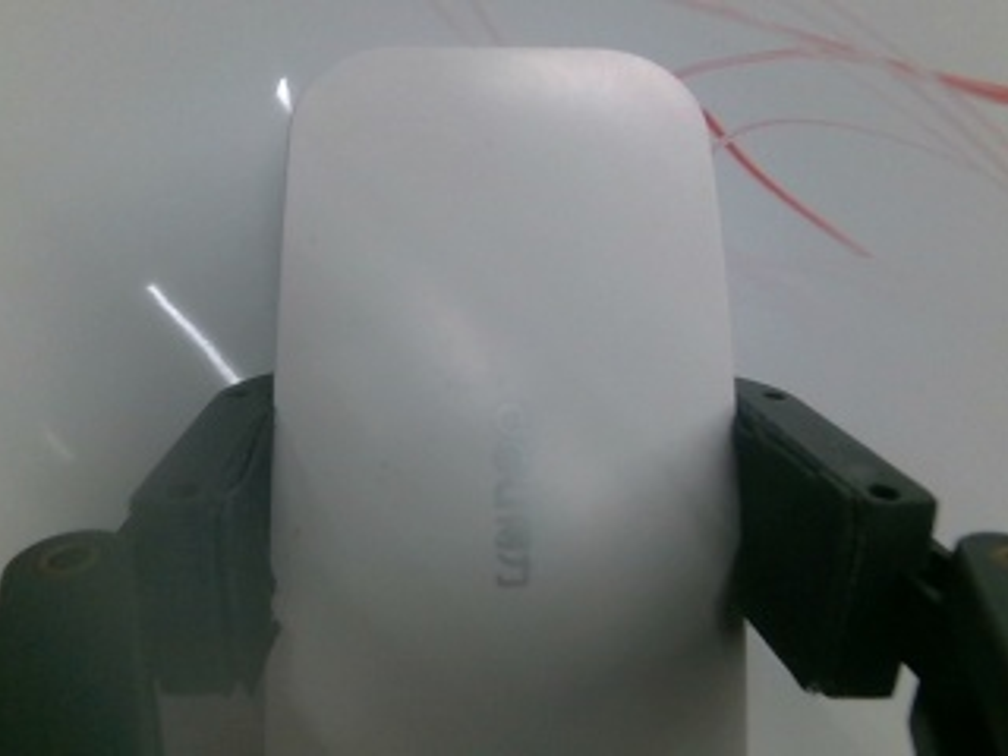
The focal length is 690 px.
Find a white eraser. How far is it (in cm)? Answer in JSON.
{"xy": [505, 483], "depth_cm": 8.5}
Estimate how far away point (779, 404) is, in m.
0.087
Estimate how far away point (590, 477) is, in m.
0.085
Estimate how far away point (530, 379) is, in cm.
8.7
